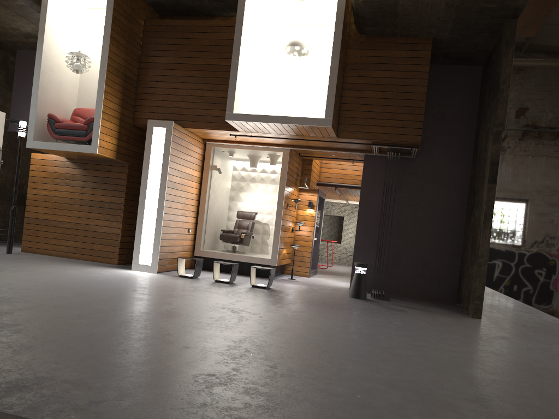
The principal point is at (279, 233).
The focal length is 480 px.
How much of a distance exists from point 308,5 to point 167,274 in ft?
19.9

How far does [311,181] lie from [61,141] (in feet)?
19.8

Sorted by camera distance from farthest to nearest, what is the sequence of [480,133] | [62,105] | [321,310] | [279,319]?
[62,105], [480,133], [321,310], [279,319]

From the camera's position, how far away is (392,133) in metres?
9.25

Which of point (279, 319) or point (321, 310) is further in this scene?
point (321, 310)

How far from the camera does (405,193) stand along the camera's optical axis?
10.5 m

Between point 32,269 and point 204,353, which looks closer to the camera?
point 204,353

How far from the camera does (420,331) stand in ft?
21.0

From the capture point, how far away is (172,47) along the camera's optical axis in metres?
10.3

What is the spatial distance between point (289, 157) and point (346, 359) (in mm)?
7155

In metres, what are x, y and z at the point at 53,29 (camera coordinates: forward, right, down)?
(9.85, -4.61, -4.17)

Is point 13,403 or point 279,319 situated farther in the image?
point 279,319

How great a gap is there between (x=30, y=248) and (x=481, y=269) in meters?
9.48

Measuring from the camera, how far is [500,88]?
812 cm

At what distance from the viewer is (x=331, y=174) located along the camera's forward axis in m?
13.9

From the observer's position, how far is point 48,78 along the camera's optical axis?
32.4ft

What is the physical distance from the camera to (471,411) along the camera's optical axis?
136 inches

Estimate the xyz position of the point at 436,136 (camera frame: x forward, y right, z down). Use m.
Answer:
(10.42, 3.38, -2.10)

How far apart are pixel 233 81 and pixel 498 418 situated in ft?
24.2

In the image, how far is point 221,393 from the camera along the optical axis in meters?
3.25

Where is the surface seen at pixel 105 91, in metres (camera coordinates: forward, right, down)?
(9.36, -3.37, -2.75)

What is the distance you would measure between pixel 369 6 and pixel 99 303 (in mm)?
6409

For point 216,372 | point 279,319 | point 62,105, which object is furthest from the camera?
point 62,105
